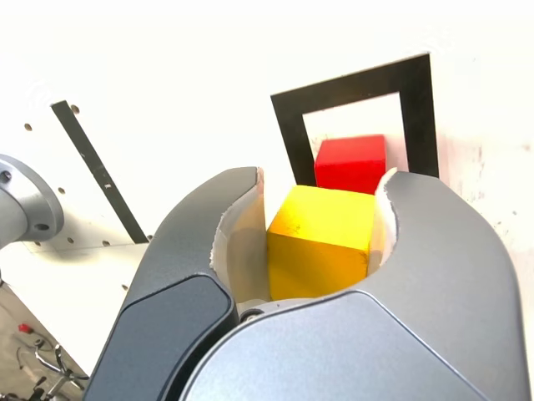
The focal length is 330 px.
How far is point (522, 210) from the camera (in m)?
0.21
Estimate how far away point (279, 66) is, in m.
0.21
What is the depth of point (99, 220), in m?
0.34
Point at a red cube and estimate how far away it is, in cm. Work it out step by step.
Location: (349, 163)
Endpoints: (314, 164), (385, 164)
Apparent span = 385 - 314 = 71 px
Physical span ~ 4.0 cm
Distance = focal length * physical span / apparent span = 330 * 4.0 / 71 = 18.6 cm
